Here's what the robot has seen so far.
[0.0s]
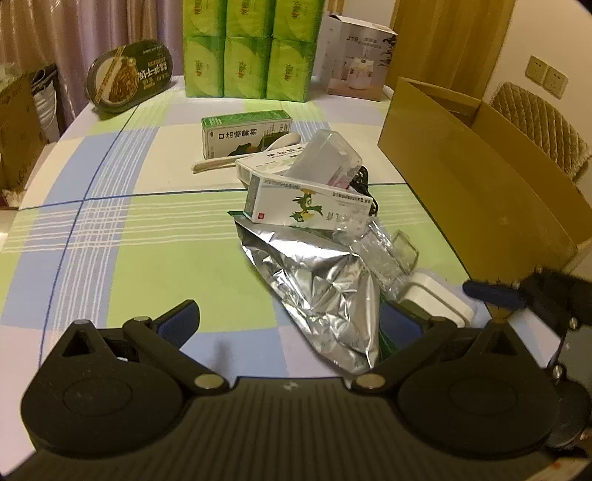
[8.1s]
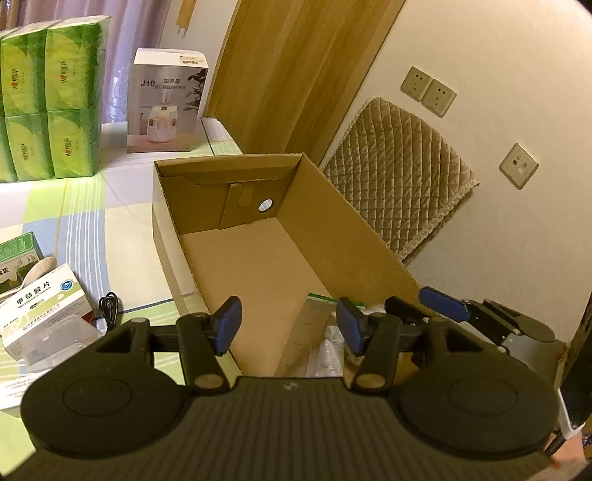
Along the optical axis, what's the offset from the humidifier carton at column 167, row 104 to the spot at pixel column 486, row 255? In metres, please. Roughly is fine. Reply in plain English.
The range offset of the spot at pixel column 486, row 255 beyond the humidifier carton at column 167, row 104 is 0.18 metres.
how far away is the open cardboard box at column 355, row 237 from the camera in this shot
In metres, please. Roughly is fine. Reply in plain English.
The image puts the open cardboard box at column 355, row 237 at a depth of 0.33 metres.
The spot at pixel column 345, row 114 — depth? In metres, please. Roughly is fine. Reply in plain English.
The spot at pixel column 345, row 114 is at a depth of 0.76 metres.
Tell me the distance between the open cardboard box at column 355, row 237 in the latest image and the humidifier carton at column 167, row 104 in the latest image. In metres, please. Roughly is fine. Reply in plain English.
A string stretched from the open cardboard box at column 355, row 237 in the latest image to the humidifier carton at column 167, row 104 in the latest image would measure 0.38 metres.
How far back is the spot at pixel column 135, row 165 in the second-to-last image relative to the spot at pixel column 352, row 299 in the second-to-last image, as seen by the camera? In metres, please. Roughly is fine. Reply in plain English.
From the camera, the spot at pixel column 135, row 165 in the second-to-last image is more distant than the spot at pixel column 352, row 299 in the second-to-last image by 0.14 metres.
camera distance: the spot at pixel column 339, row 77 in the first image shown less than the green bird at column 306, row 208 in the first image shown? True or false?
False
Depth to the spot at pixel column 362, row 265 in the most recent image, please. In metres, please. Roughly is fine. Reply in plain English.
The spot at pixel column 362, row 265 in the most recent image sits 0.33 metres from the camera.
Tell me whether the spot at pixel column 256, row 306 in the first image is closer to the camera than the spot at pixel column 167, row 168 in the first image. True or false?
True
